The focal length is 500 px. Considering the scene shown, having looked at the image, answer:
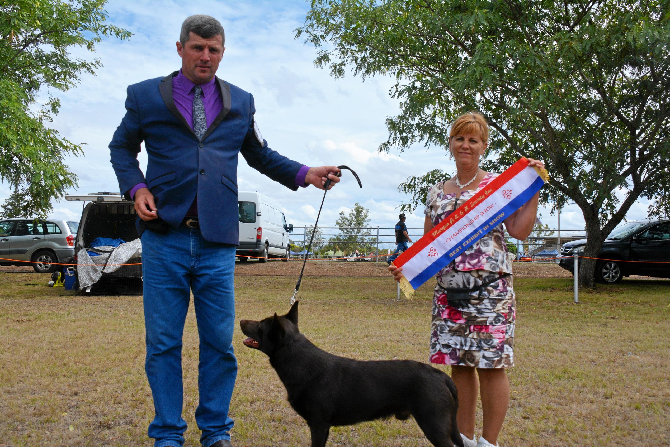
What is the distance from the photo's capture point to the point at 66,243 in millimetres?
14969

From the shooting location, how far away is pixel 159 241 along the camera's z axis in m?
2.47

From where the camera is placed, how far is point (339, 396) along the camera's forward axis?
2426mm

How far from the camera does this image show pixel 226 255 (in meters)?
2.60

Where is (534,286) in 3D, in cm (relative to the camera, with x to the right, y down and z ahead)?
(537, 169, 1337)

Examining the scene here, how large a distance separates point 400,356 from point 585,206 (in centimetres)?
939

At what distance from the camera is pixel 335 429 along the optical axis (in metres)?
3.23

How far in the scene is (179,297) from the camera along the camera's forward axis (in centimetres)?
253

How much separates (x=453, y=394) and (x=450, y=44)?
1056 cm

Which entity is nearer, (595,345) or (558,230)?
(595,345)

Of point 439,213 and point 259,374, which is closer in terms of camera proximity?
point 439,213

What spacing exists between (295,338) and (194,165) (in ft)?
3.30

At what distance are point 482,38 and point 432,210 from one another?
8410 millimetres

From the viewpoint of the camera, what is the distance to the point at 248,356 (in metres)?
5.07

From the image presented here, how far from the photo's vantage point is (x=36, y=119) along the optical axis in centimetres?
1202

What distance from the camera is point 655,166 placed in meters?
11.9

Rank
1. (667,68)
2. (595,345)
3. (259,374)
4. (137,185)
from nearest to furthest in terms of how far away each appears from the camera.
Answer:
(137,185) < (259,374) < (595,345) < (667,68)

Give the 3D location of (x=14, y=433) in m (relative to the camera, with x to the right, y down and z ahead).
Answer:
(-1.95, 1.28, 3.02)

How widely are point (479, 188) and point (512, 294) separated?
586mm

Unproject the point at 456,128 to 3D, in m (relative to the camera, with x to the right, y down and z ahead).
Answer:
(0.66, -0.52, 2.70)

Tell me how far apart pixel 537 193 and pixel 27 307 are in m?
8.94

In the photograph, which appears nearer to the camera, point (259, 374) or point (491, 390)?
point (491, 390)

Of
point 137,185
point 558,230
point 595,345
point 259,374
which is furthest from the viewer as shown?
point 558,230
